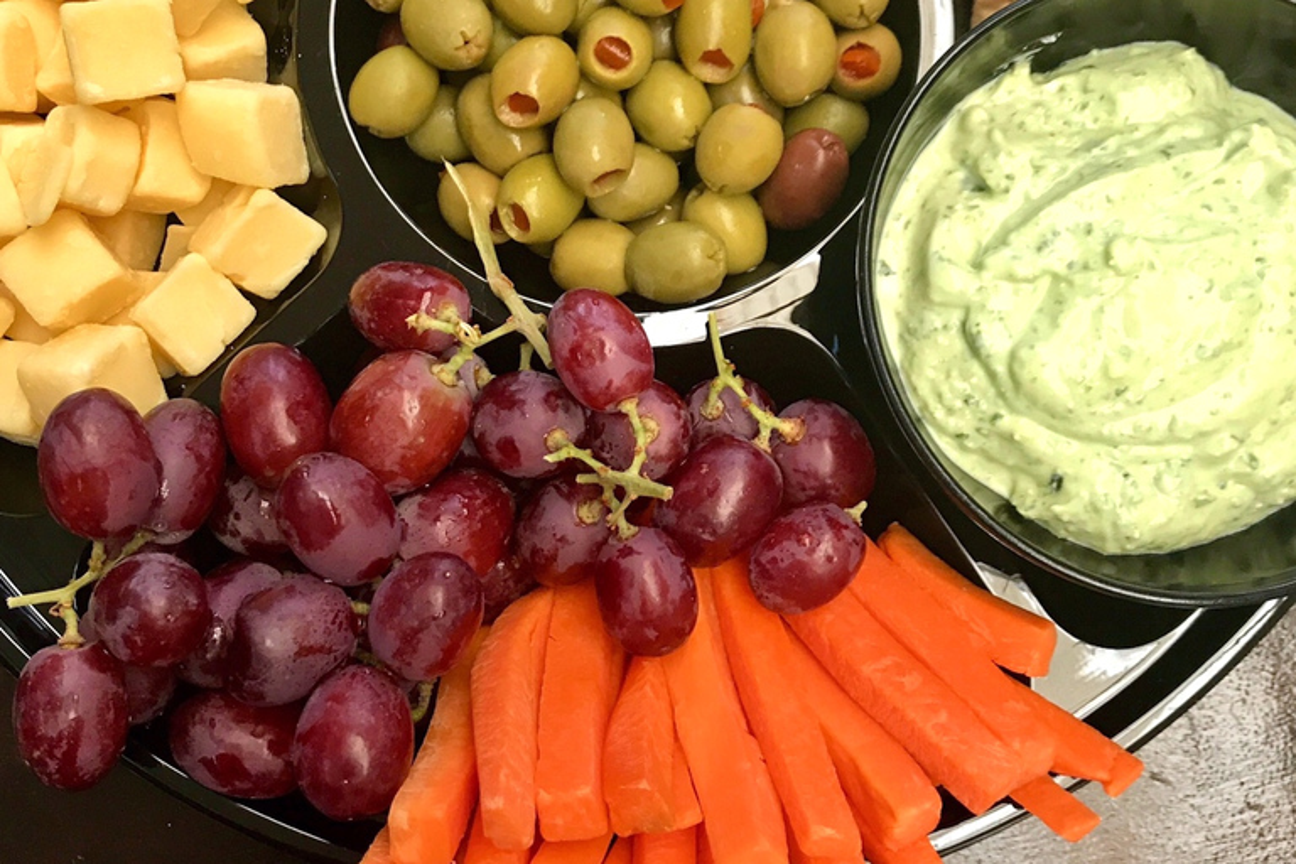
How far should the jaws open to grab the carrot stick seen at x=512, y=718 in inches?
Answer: 0.4 inches
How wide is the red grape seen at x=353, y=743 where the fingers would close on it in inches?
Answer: 0.7 inches
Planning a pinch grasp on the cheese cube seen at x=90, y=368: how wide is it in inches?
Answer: 0.9 inches
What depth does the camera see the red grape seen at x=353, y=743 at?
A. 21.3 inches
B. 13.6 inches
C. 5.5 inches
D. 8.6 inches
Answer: D
